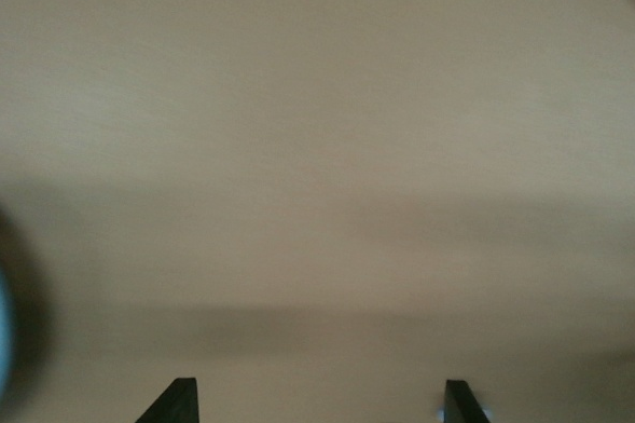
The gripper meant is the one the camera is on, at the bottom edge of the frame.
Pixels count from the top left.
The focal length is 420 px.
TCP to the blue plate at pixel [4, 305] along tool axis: 76 mm
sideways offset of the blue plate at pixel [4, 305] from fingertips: left 187 mm
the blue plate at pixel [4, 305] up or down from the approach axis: up
